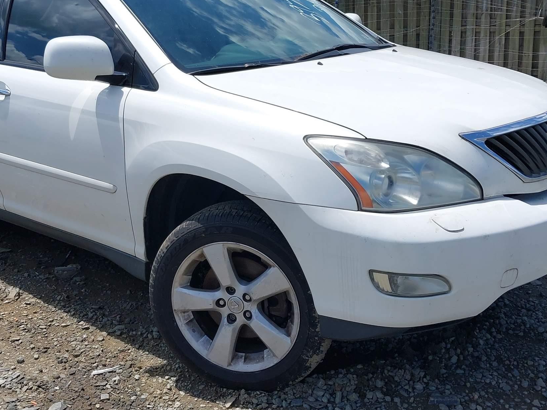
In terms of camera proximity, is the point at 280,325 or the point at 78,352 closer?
the point at 280,325

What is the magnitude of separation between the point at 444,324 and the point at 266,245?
73 cm

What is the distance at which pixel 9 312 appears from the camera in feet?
12.7

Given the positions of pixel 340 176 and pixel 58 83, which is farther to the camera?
pixel 58 83

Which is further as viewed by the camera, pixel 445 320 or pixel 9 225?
pixel 9 225

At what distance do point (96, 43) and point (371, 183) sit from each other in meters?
1.42

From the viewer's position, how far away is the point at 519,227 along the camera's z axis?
100 inches

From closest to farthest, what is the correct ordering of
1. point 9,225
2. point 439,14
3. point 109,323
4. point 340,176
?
point 340,176
point 109,323
point 9,225
point 439,14

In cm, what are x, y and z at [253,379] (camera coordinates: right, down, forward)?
(-8, 73, 293)

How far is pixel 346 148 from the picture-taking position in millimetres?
2540

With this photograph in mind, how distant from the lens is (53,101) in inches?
133

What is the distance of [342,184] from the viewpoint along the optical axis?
2492mm

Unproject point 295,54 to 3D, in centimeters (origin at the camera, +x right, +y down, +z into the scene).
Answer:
(11, -75, 345)

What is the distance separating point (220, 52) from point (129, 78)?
0.45m

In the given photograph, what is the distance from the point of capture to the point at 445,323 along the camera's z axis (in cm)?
263

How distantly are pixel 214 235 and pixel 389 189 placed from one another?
739 mm

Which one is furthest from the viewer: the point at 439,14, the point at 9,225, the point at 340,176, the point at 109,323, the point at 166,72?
the point at 439,14

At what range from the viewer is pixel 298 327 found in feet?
9.02

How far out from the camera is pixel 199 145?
280 cm

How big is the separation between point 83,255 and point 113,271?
0.37 metres

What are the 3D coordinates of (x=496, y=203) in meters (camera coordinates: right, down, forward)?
(0.82, -0.01, 2.60)

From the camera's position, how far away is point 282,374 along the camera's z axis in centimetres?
286

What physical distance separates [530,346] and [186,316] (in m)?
1.61
